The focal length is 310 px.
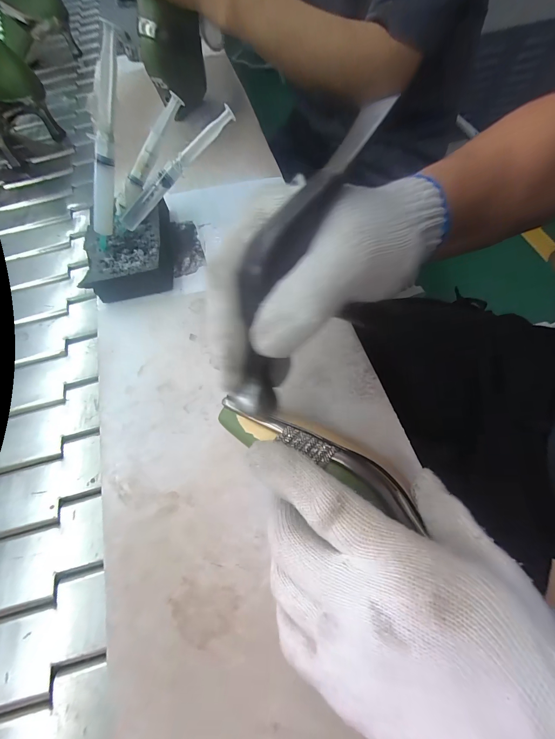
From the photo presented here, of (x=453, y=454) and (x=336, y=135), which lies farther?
(x=336, y=135)

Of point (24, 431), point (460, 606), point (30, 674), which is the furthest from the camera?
point (24, 431)

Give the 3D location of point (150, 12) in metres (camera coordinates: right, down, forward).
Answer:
(-0.159, -0.448, 0.385)

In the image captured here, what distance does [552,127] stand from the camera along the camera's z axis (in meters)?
0.221

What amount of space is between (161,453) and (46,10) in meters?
1.087

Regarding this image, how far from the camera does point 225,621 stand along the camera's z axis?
20.8 cm

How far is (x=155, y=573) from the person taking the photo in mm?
220

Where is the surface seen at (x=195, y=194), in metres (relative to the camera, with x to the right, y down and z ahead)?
(-0.107, -0.227, 0.400)

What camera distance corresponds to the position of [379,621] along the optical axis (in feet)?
0.402

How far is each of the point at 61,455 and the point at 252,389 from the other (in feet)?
0.875

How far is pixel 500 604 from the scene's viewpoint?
119 millimetres

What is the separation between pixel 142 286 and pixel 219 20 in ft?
1.202

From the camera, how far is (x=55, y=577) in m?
0.273

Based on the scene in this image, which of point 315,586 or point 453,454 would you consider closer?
point 315,586

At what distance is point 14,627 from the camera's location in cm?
25.9

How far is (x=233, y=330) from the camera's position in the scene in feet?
0.517

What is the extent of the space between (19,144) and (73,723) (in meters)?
0.900

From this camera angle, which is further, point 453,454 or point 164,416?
point 453,454

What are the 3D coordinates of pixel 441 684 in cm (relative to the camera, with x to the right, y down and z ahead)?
(5.9, 11.3, 11.0)

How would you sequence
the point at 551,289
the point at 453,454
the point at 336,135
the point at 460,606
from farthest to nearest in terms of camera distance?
the point at 551,289 → the point at 336,135 → the point at 453,454 → the point at 460,606

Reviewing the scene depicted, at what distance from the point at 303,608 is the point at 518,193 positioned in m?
0.302

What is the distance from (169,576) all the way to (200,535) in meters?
0.032

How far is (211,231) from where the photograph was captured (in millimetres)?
370
